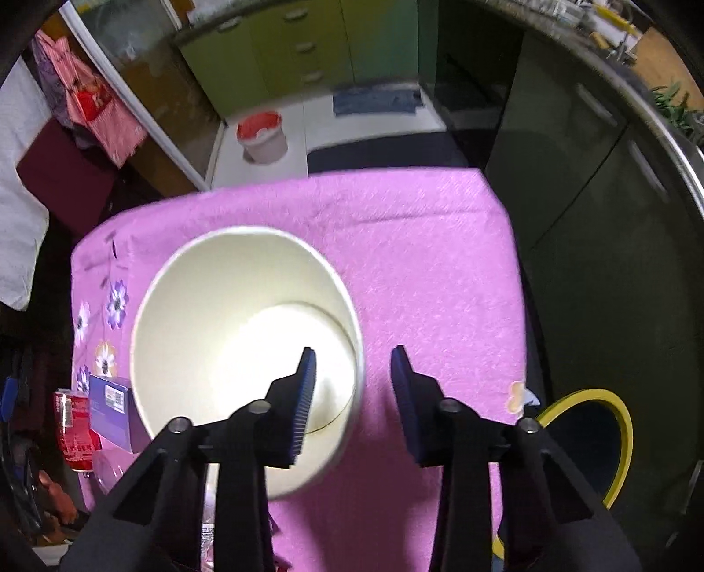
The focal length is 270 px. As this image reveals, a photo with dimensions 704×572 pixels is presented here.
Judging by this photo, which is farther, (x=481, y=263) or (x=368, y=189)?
(x=368, y=189)

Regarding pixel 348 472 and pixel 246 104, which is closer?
pixel 348 472

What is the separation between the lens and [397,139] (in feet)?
3.780

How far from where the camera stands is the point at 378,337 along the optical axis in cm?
17.4

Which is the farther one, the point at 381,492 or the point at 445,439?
the point at 381,492

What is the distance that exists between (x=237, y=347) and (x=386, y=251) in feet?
0.411

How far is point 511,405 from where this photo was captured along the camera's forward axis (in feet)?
0.500

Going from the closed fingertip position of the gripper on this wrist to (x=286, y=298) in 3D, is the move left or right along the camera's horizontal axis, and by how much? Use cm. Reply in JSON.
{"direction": "left", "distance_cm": 4.2}

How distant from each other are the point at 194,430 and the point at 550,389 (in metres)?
0.979

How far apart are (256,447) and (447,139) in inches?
55.18

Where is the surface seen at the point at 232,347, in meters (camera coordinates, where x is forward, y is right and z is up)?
(0.178, -0.083, -0.040)

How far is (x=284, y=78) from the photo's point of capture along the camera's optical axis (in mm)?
1144

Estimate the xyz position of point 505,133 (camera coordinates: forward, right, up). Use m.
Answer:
(0.663, 0.512, 0.512)

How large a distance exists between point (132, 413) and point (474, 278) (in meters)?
0.334

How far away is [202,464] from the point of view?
2.51 inches

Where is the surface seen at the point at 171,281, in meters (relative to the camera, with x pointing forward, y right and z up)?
(0.121, -0.093, 0.005)

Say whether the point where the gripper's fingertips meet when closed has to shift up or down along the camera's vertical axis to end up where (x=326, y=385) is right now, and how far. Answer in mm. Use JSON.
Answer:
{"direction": "down", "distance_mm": 26}

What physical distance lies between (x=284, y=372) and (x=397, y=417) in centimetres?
8.1

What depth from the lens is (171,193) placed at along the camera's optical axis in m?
1.198

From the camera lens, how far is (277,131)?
1.123m

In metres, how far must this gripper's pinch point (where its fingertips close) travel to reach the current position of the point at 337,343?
0.046

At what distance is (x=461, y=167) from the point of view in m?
1.045

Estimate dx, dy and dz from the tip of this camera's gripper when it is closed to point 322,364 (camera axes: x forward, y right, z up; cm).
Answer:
(4.4, -1.8, -1.2)

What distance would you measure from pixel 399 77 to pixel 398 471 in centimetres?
177.0

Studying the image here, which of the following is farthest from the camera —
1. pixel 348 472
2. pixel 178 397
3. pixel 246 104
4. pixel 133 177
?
pixel 246 104

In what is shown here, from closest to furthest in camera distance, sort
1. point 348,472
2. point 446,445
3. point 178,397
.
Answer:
1. point 446,445
2. point 178,397
3. point 348,472

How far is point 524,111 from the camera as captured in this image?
513 millimetres
